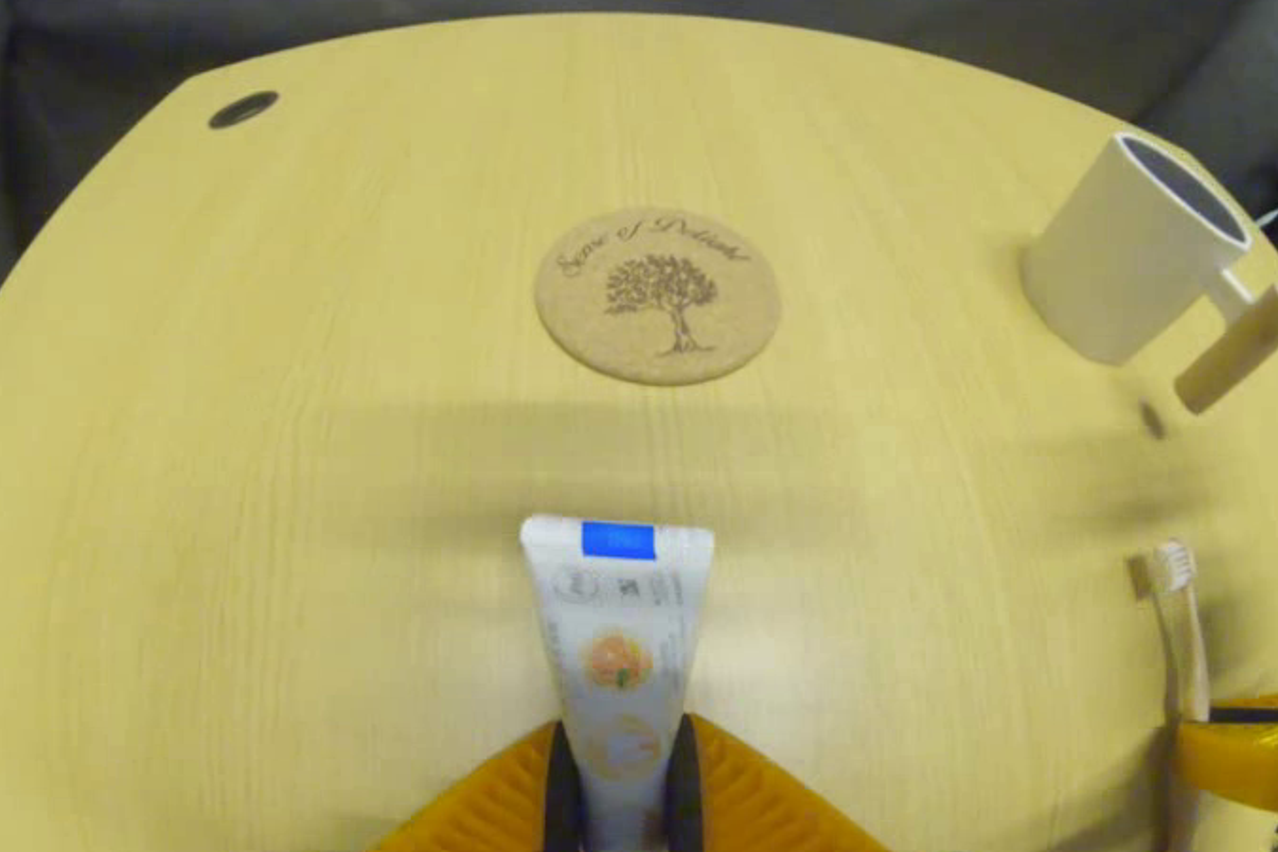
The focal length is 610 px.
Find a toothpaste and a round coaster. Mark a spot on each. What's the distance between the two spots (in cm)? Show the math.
Toothpaste: at (618, 576), depth ≈ 11.2 cm
Round coaster: at (661, 305), depth ≈ 21.6 cm
Gap across the image ≈ 9.0 cm
Depth gap = 21.6 − 11.2 = 10.4 cm
Total distance = √(gap across the image² + depth gap²) = √(9.0² + 10.4²) = 13.8 cm
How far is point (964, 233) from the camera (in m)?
0.256
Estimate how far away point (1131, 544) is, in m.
0.181
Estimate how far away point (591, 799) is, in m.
0.111
